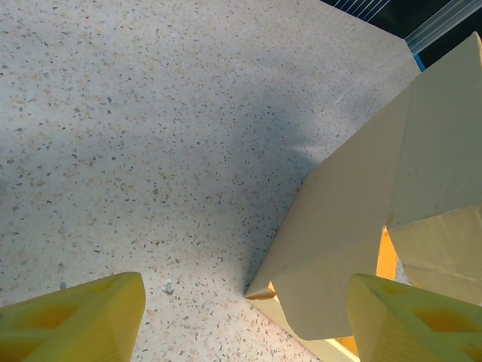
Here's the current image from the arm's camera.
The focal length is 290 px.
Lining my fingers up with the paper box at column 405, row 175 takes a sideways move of 8 cm to the right.
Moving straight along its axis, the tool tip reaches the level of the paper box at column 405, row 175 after 6 cm.
